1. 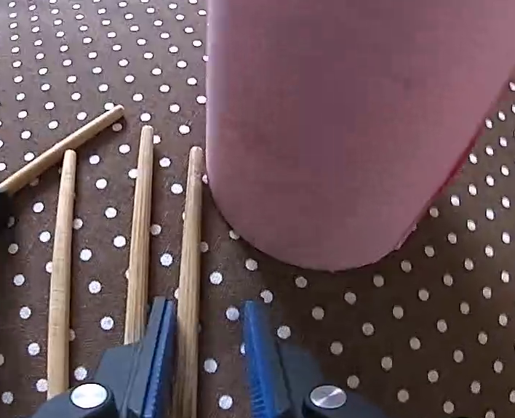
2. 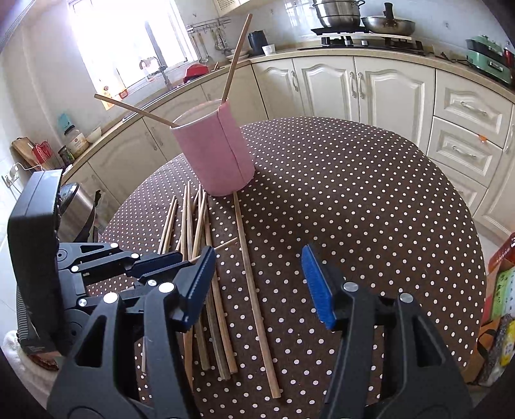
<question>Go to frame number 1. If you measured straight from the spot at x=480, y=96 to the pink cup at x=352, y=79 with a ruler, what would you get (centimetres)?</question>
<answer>2.9 centimeters</answer>
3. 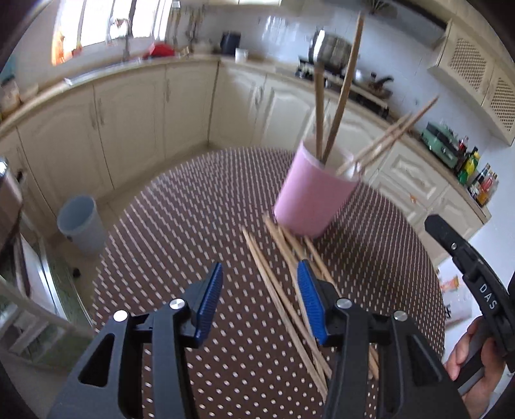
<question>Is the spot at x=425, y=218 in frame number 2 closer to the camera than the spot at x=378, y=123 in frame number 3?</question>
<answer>Yes</answer>
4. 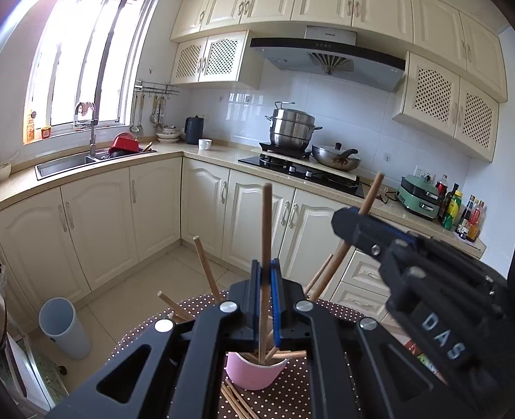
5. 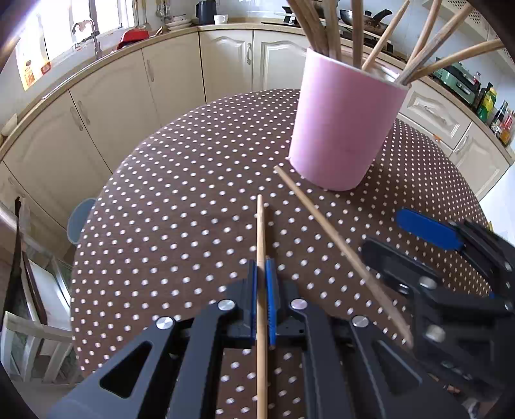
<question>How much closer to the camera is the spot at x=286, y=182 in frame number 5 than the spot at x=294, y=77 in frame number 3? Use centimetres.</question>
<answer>73.9 centimeters</answer>
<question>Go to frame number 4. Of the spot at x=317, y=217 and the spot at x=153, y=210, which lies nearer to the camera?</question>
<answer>The spot at x=317, y=217</answer>
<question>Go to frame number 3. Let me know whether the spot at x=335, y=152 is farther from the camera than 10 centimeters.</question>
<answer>Yes</answer>
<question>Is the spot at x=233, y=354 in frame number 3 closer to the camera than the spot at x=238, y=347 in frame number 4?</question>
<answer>No</answer>
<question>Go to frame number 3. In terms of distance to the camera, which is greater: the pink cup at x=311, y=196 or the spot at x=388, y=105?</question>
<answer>The spot at x=388, y=105</answer>
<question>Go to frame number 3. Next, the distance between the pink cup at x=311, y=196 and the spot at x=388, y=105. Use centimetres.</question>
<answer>148.0 centimeters</answer>
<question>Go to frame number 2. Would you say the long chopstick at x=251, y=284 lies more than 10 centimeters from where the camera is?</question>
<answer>Yes</answer>
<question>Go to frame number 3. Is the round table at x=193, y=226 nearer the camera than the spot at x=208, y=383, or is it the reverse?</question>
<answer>The spot at x=208, y=383</answer>
